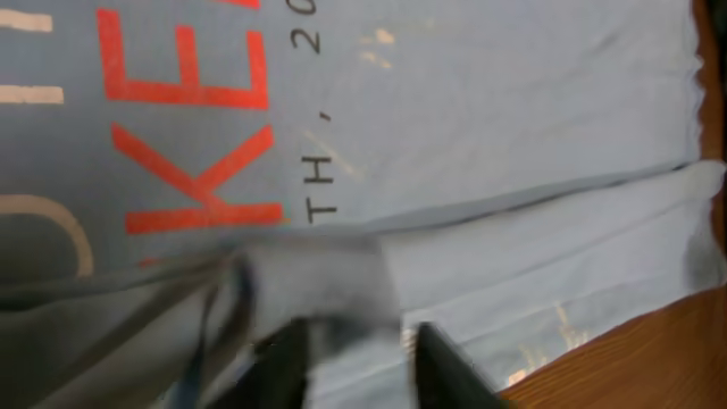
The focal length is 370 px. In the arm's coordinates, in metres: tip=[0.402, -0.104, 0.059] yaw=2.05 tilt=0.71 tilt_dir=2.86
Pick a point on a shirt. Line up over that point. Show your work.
Shirt: at (324, 278)
Spot straight below the gripper: (282, 292)
Gap right in the picture ≈ 0.018 m
Gap up in the picture ≈ 0.005 m
Picture right, in the arm's axes = (cos(yaw), sin(yaw)) = (cos(2.05), sin(2.05)) = (-0.461, 0.887)
Picture up, in the arm's axes = (-sin(yaw), cos(yaw)) = (-0.887, -0.461)
Move = gap right × picture right + gap up × picture up = 0.018 × (-0.461, 0.887) + 0.005 × (-0.887, -0.461) = (-0.013, 0.014) m
Goal = tip + move = (0.402, -0.104) + (-0.013, 0.014) = (0.389, -0.090) m
Distance to move = √((-0.013)² + 0.014²) = 0.019 m
Lined up already (within 0.02 m)? 0.019 < 0.02, so yes
